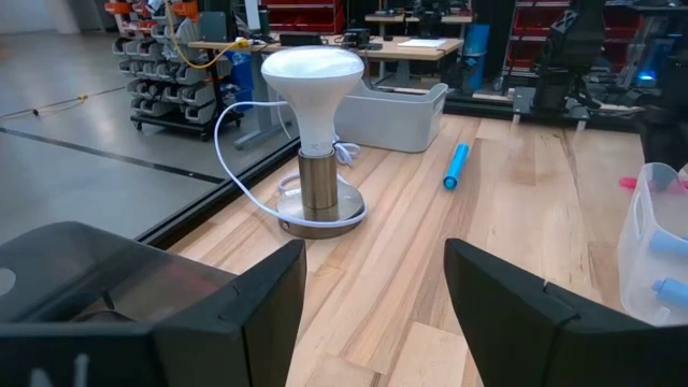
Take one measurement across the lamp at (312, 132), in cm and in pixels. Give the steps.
Actual size ~ 18.6 cm
Endpoints: (312, 46), (314, 238)
Size in the image = sqrt((314 - 312)**2 + (238 - 46)**2) = 192 px
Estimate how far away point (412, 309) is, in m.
0.281
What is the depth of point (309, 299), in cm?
29.3
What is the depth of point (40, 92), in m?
4.213
